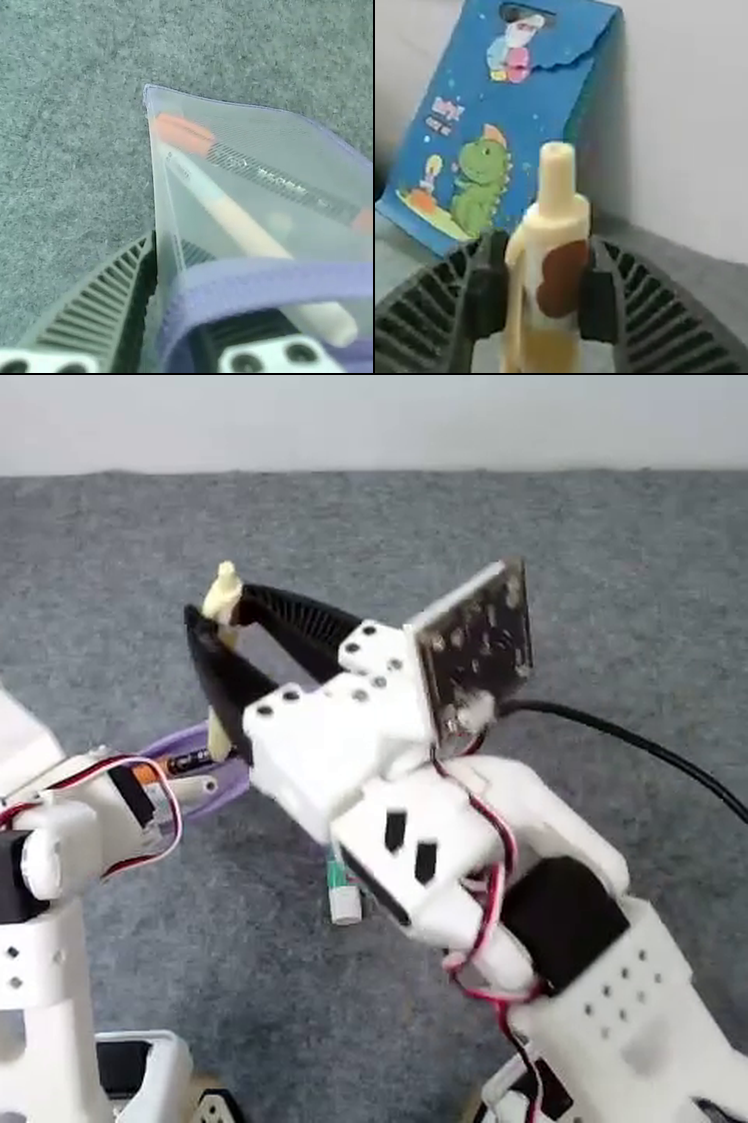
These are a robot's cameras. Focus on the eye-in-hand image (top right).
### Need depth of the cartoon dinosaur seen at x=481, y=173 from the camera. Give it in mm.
627 millimeters

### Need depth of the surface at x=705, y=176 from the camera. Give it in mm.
575 millimeters

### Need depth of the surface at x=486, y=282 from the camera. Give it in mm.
116 millimeters

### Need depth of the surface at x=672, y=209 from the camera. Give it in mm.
616 millimeters

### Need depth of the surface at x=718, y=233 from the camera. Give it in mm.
588 millimeters

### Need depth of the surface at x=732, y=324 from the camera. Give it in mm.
522 millimeters

